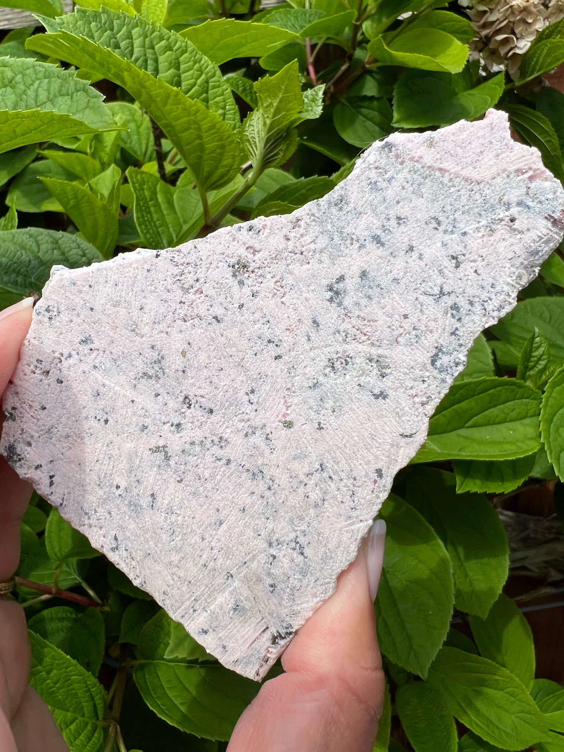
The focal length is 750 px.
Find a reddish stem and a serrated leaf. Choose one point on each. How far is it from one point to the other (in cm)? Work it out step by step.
Reddish stem: pixel (57, 592), depth ≈ 23.4 cm
Serrated leaf: pixel (163, 107), depth ≈ 18.4 cm
Gap in the image plane ≈ 13.9 cm
Depth gap = 23.4 − 18.4 = 5.0 cm
Straight-line distance = √(gap in the image plane² + depth gap²) = √(13.9² + 5.0²) = 14.8 cm
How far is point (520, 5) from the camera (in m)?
0.257
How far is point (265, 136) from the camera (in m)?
0.203
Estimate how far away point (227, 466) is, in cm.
18.7
